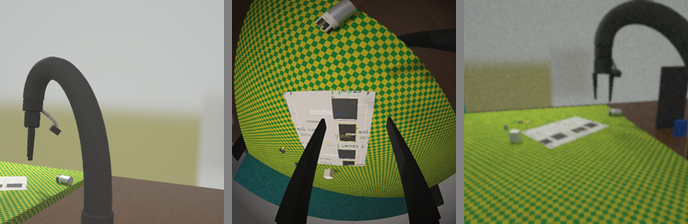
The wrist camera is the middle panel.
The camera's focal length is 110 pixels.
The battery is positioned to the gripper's left.
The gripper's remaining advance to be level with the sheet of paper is four inches.
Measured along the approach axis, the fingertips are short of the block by three inches.
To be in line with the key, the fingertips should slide eleven inches left.
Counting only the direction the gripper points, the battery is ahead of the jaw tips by three inches.
